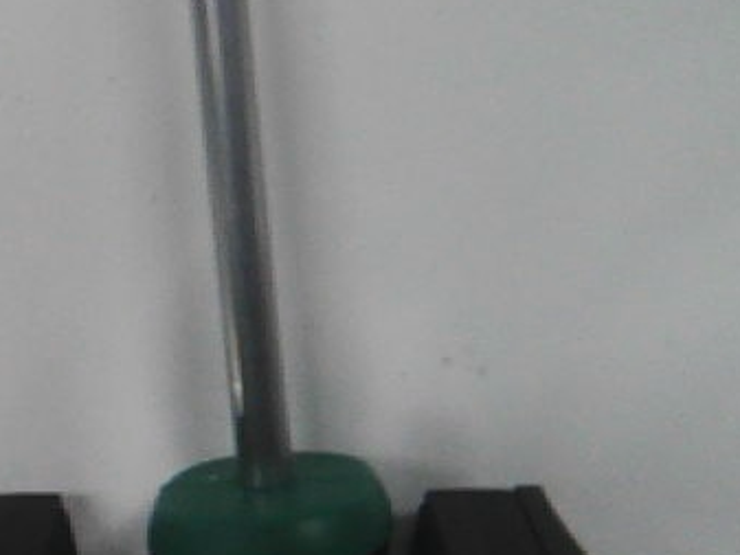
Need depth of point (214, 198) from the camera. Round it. 11 centimeters or so.
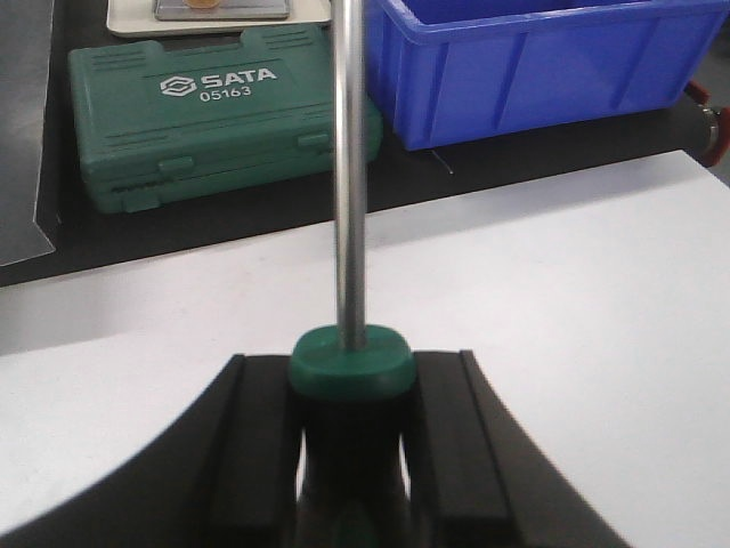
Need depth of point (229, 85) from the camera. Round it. 70 centimeters or so.
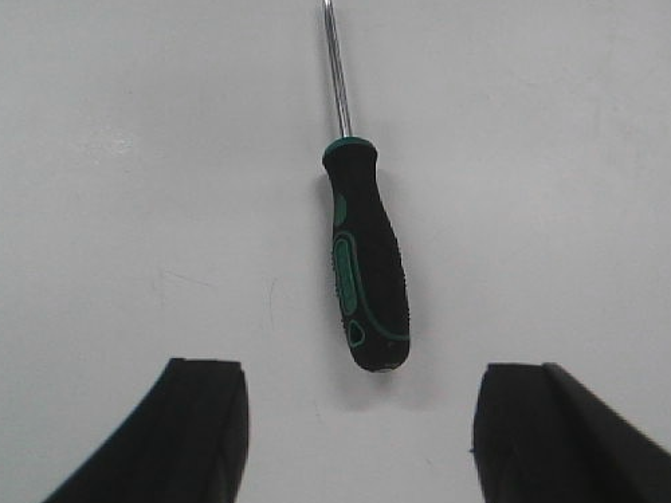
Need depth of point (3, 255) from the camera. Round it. 32 centimeters or so.
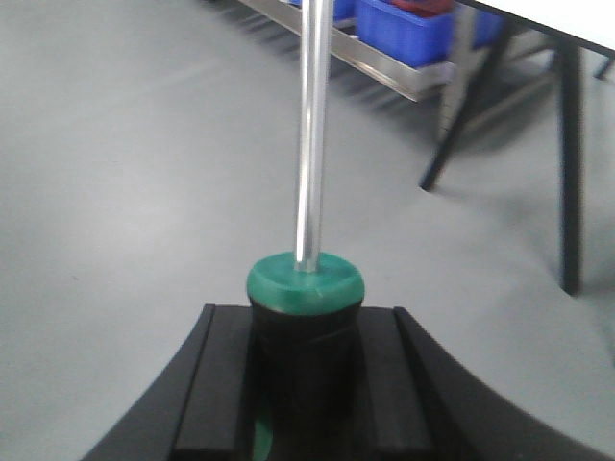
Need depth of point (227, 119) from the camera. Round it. 209 centimeters or so.
